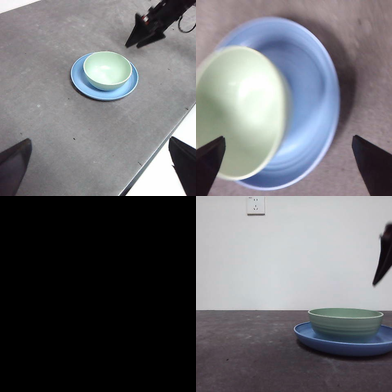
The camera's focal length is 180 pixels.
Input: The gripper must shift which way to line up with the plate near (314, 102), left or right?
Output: Right.
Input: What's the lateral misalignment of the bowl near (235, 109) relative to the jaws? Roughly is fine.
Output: Left by 7 cm.
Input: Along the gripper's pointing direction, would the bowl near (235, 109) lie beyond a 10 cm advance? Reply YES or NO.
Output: YES.
